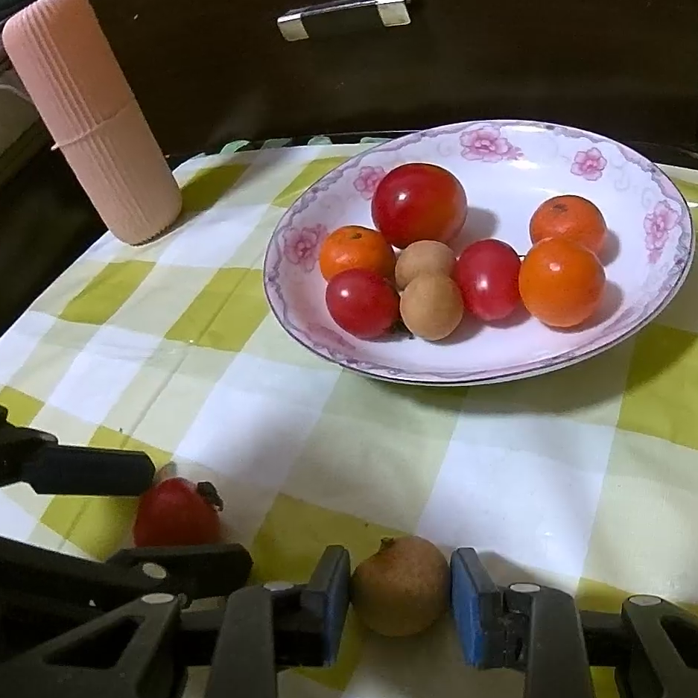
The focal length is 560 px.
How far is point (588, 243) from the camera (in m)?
0.21
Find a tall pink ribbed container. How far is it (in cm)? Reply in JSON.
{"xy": [55, 44], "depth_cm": 21.4}
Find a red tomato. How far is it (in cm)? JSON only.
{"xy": [361, 299], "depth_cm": 21.0}
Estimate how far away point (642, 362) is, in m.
0.20
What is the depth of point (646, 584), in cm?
15.3
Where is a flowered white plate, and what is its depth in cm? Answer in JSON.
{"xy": [510, 165], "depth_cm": 26.8}
